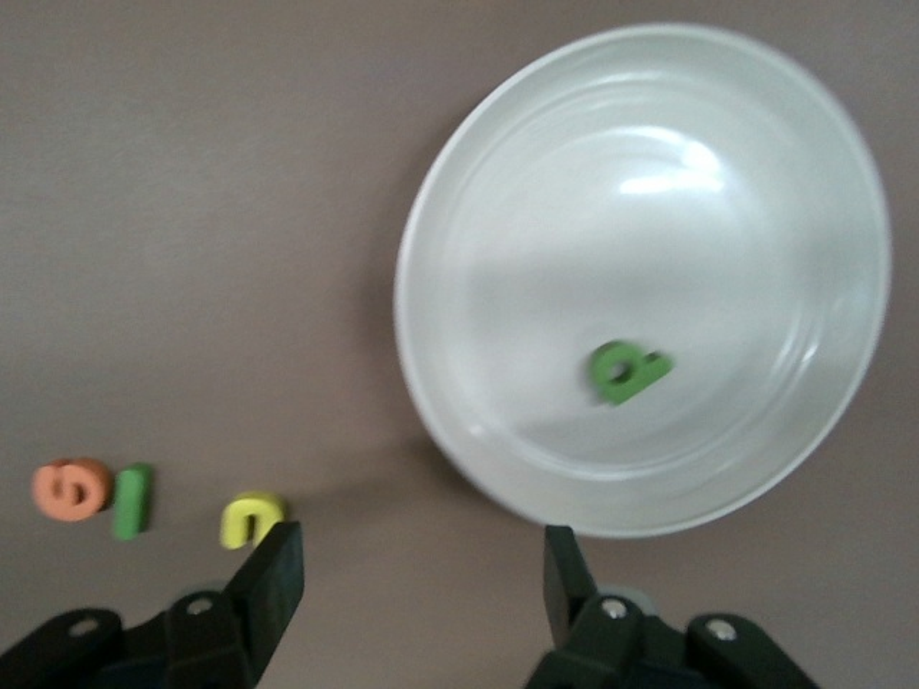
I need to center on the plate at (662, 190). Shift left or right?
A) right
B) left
A

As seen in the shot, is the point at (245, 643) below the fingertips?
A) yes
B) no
A

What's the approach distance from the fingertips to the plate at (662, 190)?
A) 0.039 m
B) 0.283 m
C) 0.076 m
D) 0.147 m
C

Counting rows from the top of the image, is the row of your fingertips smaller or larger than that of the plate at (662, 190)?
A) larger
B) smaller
A

